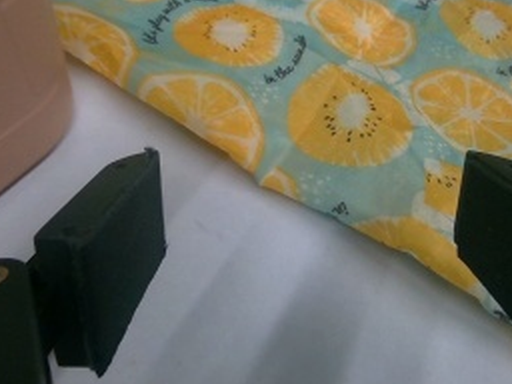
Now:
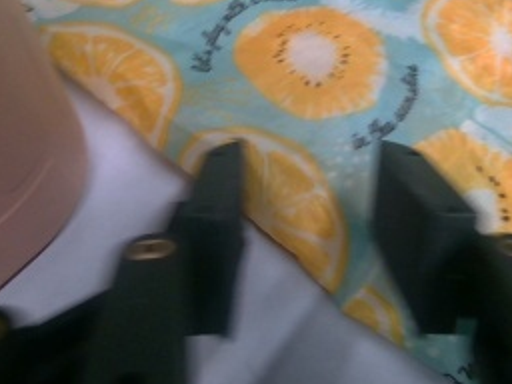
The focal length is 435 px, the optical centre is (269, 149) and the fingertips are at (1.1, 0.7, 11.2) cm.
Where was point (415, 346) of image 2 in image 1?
[307, 199]
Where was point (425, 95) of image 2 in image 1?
[310, 50]
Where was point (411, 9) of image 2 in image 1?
[299, 7]
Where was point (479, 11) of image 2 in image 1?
[346, 9]
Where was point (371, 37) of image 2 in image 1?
[271, 21]
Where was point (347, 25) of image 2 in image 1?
[254, 14]
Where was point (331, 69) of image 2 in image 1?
[244, 40]
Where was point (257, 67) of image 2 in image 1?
[191, 41]
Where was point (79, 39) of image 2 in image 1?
[57, 13]
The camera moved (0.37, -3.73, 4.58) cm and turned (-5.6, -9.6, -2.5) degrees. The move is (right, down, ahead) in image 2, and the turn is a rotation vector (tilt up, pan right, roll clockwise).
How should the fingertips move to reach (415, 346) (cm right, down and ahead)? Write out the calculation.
In image 1: (307, 199)
Lens distortion: small
Corrected for the turn = (307, 199) rotated by (5.6, 9.6, 2.5) degrees = (380, 160)
Disparity in y = 160 - 346 = -186 px
Pixels from centre = 160 - 149 = 11 px
Depth = (focal length * move down - pixels from centre * move ahead) / disparity = (435 * (-3.73) - 11 * 4.58) / (-186) = (-1622.55 - 50.38) / (-186) = -1672.93 / (-186) = 9.0 cm
Right of the camera = (x - centre x) * depth / focal length = (415 - 269) * 9.0 / 435 = 3.0 cm
Down from the camera = (y - centre y) * depth / focal length = (346 - 149) * 9.0 / 435 = 4.1 cm
From the fingertips = (right, down, depth) - fingertips = (3.0, 4.1, 9.0) - (1.1, 0.7, 11.2) = (1.9, 3.4, -2.2) cm
Would the fingertips close on that exact spot? no
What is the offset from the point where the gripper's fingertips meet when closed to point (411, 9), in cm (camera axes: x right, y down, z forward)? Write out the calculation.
In image 1: (299, 7)
Lens distortion: small
Corrected for the turn = (299, 7) rotated by (5.6, 9.6, 2.5) degrees = (384, -43)
Disparity in y = -43 - 9 = -52 px
Pixels from centre = -43 - 149 = -192 px
Depth = (focal length * move down - pixels from centre * move ahead) / disparity = (435 * (-3.73) - (-192) * 4.58) / (-52) = (-1622.55 - (-879.36)) / (-52) = -743.19 / (-52) = 14.3 cm
Right of the camera = (x - centre x) * depth / focal length = (411 - 269) * 14.3 / 435 = 4.7 cm
Down from the camera = (y - centre y) * depth / focal length = (9 - 149) * 14.3 / 435 = -4.6 cm
From the fingertips = (right, down, depth) - fingertips = (4.7, -4.6, 14.3) - (1.1, 0.7, 11.2) = (3.6, -5.3, 3.1) cm
Would the fingertips close on that exact spot? no
